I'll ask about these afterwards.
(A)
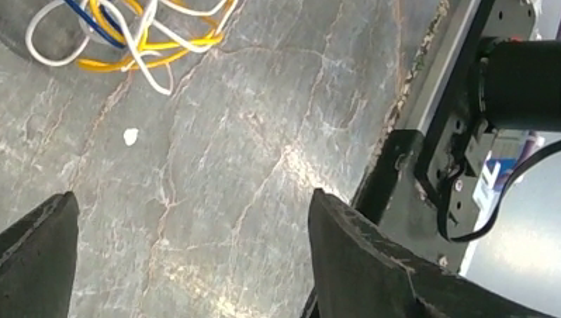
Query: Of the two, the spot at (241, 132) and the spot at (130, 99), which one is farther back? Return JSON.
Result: {"estimate": "spot at (241, 132)"}
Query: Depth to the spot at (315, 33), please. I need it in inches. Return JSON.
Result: {"estimate_in": 12.6}
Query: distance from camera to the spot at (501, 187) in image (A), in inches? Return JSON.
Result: {"estimate_in": 20.2}
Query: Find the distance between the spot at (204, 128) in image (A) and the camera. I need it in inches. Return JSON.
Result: {"estimate_in": 10.5}
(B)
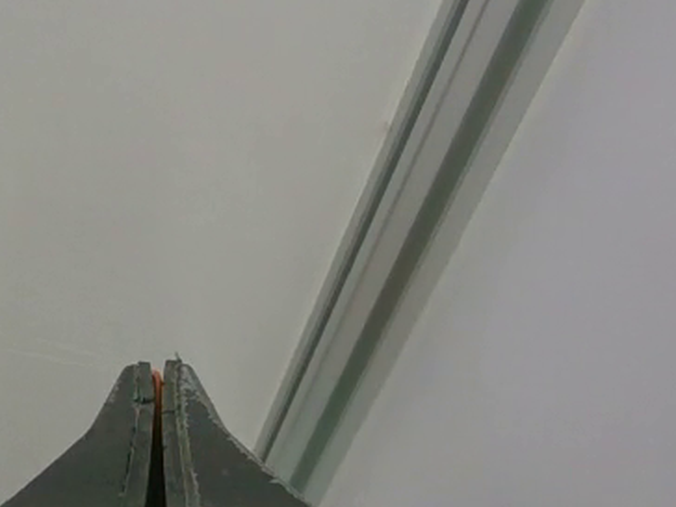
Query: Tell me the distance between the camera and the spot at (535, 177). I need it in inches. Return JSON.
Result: {"estimate_in": 10.2}
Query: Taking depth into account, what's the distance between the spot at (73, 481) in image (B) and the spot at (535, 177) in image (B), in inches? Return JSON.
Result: {"estimate_in": 7.9}
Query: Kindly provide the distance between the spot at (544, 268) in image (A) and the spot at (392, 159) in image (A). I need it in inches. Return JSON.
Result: {"estimate_in": 11.7}
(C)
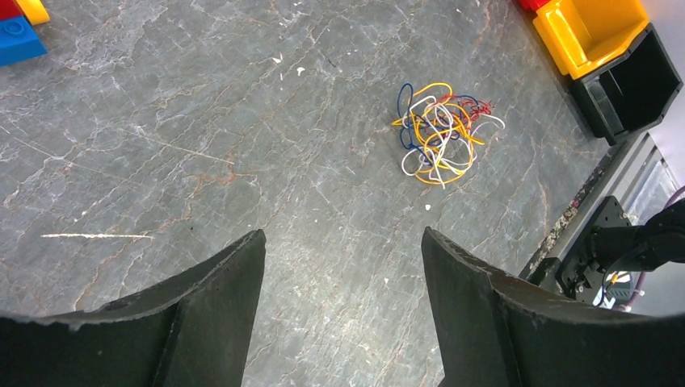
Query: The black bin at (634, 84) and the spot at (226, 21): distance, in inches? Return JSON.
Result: {"estimate_in": 27.0}
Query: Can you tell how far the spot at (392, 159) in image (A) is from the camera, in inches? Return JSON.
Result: {"estimate_in": 15.5}
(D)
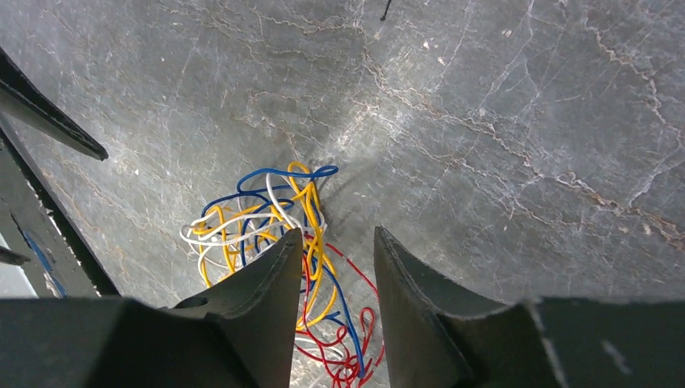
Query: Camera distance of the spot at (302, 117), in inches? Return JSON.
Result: {"estimate_in": 8.0}
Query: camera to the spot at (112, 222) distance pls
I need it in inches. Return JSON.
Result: {"estimate_in": 12.7}
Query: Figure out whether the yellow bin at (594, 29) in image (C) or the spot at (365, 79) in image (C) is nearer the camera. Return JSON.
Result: {"estimate": "spot at (365, 79) in image (C)"}
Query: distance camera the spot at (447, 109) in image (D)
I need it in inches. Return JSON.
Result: {"estimate_in": 6.5}
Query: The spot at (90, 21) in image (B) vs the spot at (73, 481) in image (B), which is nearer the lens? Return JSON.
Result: {"estimate": "spot at (73, 481) in image (B)"}
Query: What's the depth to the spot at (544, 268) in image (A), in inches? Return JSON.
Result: {"estimate_in": 24.1}
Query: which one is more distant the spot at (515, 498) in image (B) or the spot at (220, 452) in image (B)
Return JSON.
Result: {"estimate": "spot at (515, 498) in image (B)"}
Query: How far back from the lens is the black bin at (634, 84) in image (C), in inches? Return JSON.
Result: {"estimate_in": 24.1}
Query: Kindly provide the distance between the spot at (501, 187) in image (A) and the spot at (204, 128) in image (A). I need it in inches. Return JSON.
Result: {"estimate_in": 12.8}
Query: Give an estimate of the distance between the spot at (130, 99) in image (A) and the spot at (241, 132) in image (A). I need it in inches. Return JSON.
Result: {"estimate_in": 2.6}
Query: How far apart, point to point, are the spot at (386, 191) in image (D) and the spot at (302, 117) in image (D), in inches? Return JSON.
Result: {"estimate_in": 2.6}
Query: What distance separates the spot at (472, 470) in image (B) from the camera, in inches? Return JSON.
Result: {"estimate_in": 10.3}
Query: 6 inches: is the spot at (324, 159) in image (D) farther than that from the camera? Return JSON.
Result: {"estimate": true}
